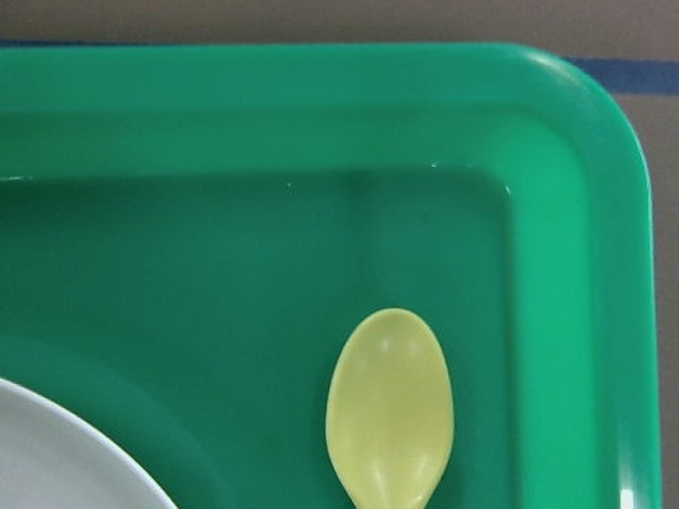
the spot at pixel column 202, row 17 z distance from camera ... 0.176 m
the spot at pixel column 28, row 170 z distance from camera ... 0.166 m
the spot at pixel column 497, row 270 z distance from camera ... 0.173 m
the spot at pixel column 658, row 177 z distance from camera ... 0.178 m
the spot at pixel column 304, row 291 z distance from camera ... 0.171 m
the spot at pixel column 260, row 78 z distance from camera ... 0.143 m
